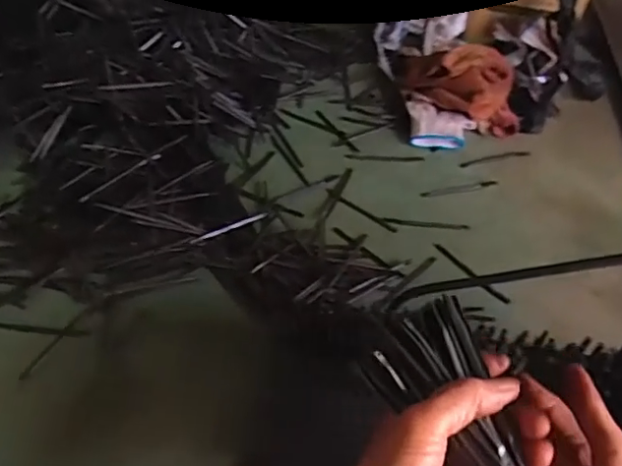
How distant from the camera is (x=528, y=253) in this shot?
64.9 centimetres

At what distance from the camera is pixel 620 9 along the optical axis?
3.130 feet

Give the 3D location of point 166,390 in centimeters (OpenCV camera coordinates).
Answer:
(-13.8, 15.1, 52.7)

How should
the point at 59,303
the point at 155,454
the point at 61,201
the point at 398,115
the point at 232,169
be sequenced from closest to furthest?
the point at 155,454
the point at 59,303
the point at 61,201
the point at 232,169
the point at 398,115

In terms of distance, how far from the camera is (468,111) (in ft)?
2.50

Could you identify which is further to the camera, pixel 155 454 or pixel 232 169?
pixel 232 169

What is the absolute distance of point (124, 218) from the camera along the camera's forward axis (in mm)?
631

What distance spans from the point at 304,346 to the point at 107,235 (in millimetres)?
271

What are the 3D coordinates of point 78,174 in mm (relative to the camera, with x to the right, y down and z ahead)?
(-284, -71, 673)

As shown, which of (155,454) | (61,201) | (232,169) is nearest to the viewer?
(155,454)

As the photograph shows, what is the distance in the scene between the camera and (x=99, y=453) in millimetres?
496

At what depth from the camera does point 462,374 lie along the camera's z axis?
1.032 feet

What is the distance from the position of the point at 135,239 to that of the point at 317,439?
0.32 metres

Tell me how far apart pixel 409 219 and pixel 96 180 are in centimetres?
38.5

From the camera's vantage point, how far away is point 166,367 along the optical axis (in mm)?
539

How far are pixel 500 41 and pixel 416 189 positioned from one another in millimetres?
336

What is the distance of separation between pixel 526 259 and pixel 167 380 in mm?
419

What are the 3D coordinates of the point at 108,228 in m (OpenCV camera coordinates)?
(-0.229, -0.005, 0.626)

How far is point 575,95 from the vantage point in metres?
0.86

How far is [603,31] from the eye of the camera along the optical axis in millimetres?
947

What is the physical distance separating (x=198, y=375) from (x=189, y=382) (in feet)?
0.04

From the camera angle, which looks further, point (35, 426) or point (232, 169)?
point (232, 169)

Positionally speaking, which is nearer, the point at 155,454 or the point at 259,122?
the point at 155,454
